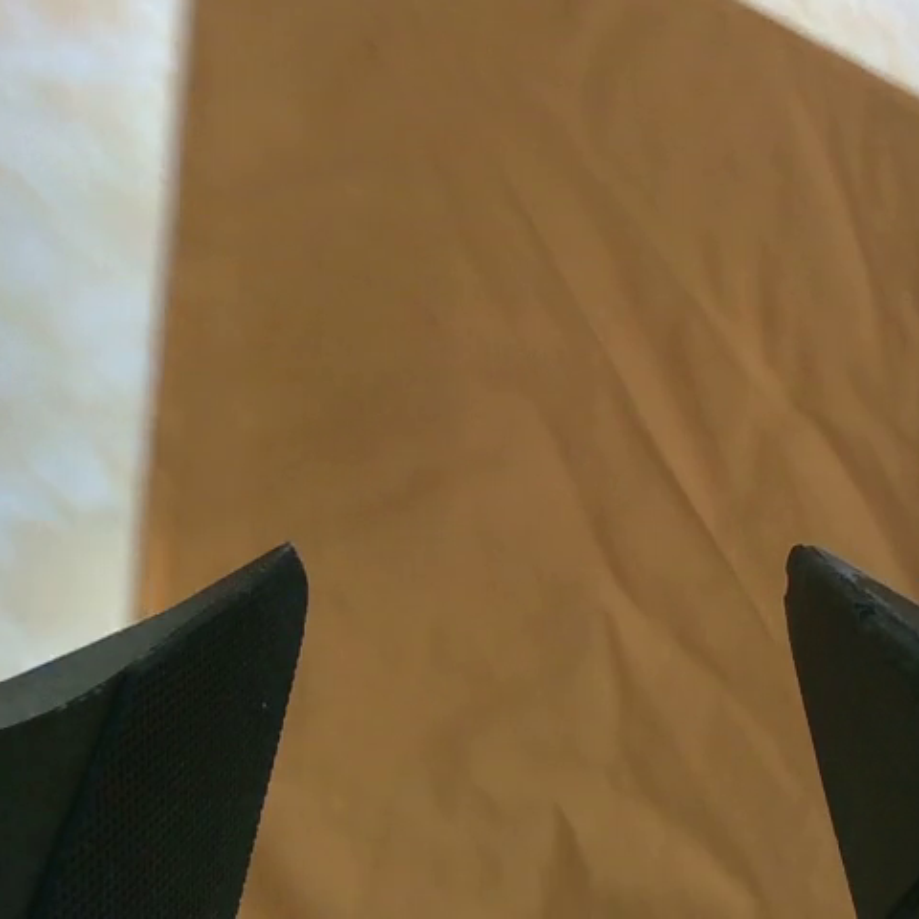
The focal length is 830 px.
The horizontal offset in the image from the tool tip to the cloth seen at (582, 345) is 14 millimeters to the right.
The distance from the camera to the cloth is 316 millimeters.
